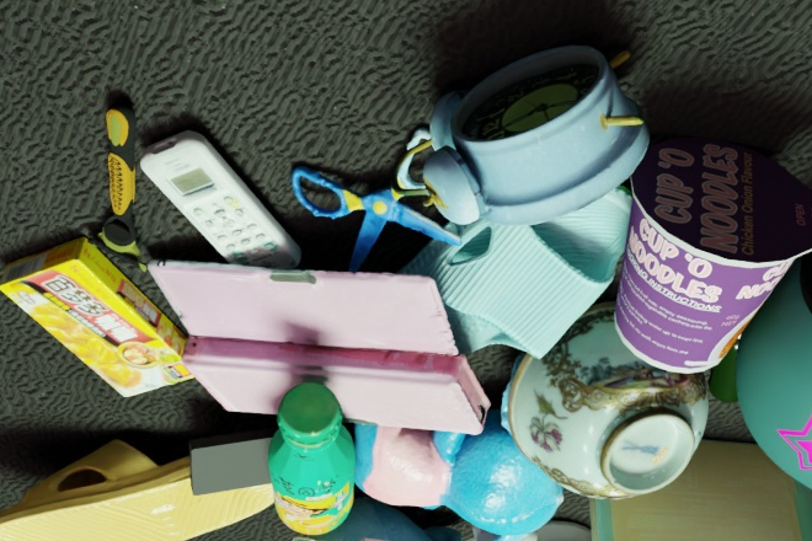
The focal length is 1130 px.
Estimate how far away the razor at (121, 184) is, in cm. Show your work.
Edges: (112, 105), (126, 256)
True size across the view: about 10.4 cm
Size in pixels = sqrt((126 - 112)^2 + (256 - 105)^2) = 152 px
Depth = focal length * true size / size in pixels = 1130 * 10.4 / 152 = 77.3 cm
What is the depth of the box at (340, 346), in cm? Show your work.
Edges: (149, 265), (481, 428)
True size across the view: about 27.8 cm
Size in pixels = sqrt((481 - 149)^2 + (428 - 265)^2) = 370 px
Depth = focal length * true size / size in pixels = 1130 * 27.8 / 370 = 84.9 cm
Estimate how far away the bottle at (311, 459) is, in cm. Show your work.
Edges: (311, 382), (311, 536)
True size across the view: about 12.1 cm
Size in pixels = 536 - 382 = 154 px
Depth = focal length * true size / size in pixels = 1130 * 12.1 / 154 = 88.8 cm
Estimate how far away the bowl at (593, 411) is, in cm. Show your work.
Edges: (520, 356), (678, 476)
True size across the view: about 15.1 cm
Size in pixels = sqrt((678 - 520)^2 + (476 - 356)^2) = 198 px
Depth = focal length * true size / size in pixels = 1130 * 15.1 / 198 = 86.2 cm
